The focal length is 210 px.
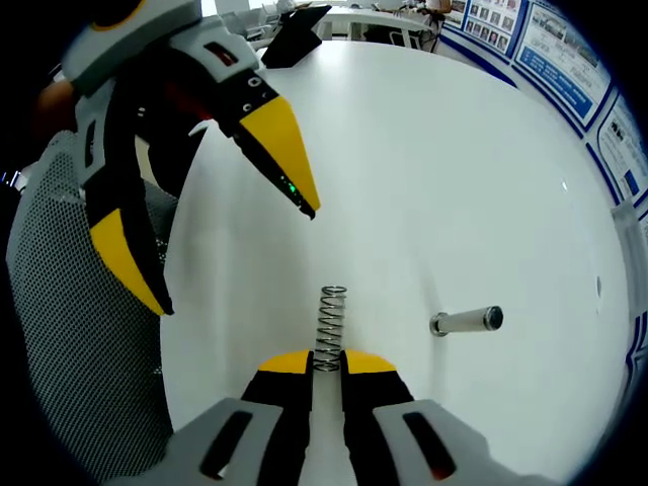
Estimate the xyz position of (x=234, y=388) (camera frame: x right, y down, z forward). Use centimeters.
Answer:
(-6.2, 9.1, 11.1)

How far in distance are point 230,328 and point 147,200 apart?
138 millimetres

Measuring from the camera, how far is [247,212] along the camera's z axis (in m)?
0.157

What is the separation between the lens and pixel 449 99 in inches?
9.09

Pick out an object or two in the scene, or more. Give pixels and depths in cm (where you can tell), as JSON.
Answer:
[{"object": "small coiled steel-wire spring", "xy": [330, 320]}, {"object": "short silver metal pin", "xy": [467, 322], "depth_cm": 8.7}]

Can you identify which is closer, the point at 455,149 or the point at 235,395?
the point at 235,395

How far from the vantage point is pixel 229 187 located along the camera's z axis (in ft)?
0.547

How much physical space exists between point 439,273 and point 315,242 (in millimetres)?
92

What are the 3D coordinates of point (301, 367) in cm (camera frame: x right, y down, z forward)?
(-1.1, 5.0, 8.2)

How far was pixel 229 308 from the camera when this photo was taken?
13.1 cm

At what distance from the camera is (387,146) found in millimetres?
182

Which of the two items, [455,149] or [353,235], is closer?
[353,235]

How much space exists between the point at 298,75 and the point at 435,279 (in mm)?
339

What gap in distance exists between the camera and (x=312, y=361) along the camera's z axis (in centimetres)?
9.6

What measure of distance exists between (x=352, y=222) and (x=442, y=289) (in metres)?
0.081

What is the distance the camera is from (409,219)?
0.153 metres

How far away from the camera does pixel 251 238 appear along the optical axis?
0.149 m

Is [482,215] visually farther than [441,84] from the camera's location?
No
